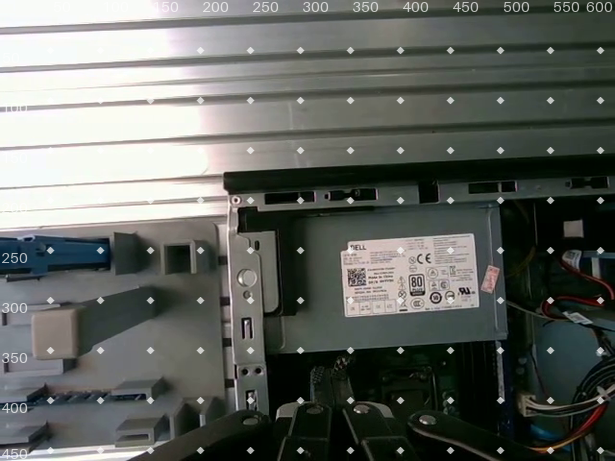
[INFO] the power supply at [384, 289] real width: 3.0 inches.
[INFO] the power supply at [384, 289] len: 5.4 inches.
